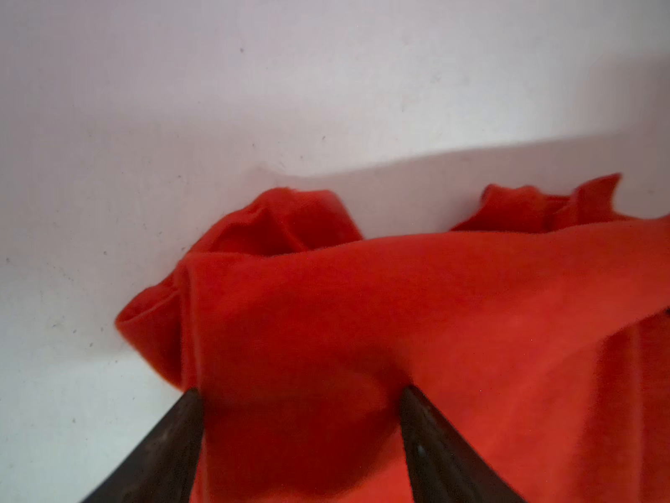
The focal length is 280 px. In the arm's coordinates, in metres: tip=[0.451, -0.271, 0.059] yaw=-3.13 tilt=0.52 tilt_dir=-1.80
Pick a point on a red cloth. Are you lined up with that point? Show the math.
Red cloth: at (447, 297)
Where the gripper would land: (280, 362)
Error right in the image ≈ 0.052 m
Error up in the image ≈ 0.034 m
Image right, in the arm's axes = (cos(yaw), sin(yaw)) = (cos(-3.13), sin(-3.13)) = (-1.000, -0.012)
Image up, in the arm's axes = (-sin(yaw), cos(yaw)) = (0.012, -1.000)
Move = error right × image right + error up × image up = 0.052 × (-1.000, -0.012) + 0.034 × (0.012, -1.000) = (-0.052, -0.035) m
New position = tip + move = (0.451, -0.271) + (-0.052, -0.035) = (0.399, -0.306) m
Distance to move = √((-0.052)² + (-0.035)²) = 0.063 m
Lined up (within 0.02 m)? 0.063 ≥ 0.02, so no
